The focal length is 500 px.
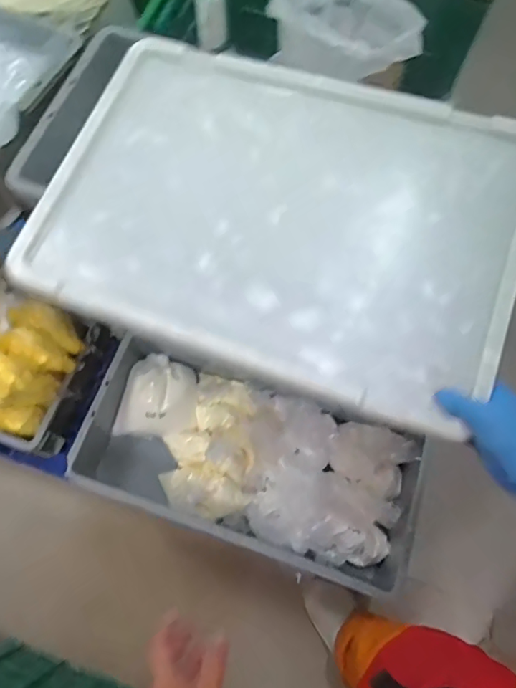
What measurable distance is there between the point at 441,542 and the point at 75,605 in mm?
913

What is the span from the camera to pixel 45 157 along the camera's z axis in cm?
73.5

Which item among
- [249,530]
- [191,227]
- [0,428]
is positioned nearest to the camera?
[191,227]

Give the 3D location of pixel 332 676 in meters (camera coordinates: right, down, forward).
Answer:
(0.181, 0.811, 1.278)

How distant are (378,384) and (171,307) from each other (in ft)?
0.888

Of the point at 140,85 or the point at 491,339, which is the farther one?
the point at 140,85

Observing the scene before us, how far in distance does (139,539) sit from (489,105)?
1.416 metres

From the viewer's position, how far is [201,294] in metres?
0.636

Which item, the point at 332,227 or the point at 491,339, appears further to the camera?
the point at 332,227

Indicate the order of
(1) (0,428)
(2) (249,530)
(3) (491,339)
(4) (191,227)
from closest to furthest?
(3) (491,339) < (4) (191,227) < (2) (249,530) < (1) (0,428)

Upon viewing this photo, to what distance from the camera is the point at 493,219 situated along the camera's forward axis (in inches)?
24.79

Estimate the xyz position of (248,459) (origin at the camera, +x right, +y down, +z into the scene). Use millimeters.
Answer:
(-21, 244, 1079)

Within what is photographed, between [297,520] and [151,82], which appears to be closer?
[151,82]

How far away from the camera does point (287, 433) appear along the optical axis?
1096 millimetres

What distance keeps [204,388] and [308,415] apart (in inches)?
9.25

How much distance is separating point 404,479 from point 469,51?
1.012m

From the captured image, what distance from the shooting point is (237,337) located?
2.040ft

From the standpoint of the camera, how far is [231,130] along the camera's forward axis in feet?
2.283

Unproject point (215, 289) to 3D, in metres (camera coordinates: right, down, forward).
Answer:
(-0.055, -0.071, 0.637)

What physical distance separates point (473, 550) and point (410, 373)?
952 mm

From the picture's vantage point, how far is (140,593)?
1208 millimetres

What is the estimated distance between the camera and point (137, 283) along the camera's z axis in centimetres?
63.9

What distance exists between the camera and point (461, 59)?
1176mm
